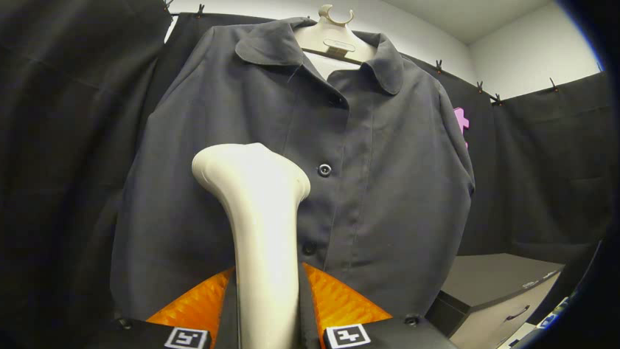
- What is the depth value of the dark buttoned shirt seen at (375, 188)?
- approximately 0.291 m
- need distance the dark buttoned shirt seen at (375, 188) to the white garment steamer seen at (260, 226)
- approximately 0.200 m
- From this vantage point, how far off is the white garment steamer seen at (260, 226)?
- approximately 0.123 m
- hey which is further back, the spot at (177, 111) or the spot at (383, 157)
- the spot at (383, 157)
- Now find how far the spot at (338, 161) is from the spot at (138, 57).
- approximately 1.079 m
- how far away is the spot at (138, 57) from the camera in this shot
- approximately 0.755 m
- Distance from camera to the spot at (446, 61) minus distance to the spot at (338, 161): what is it?
- approximately 1.733 m
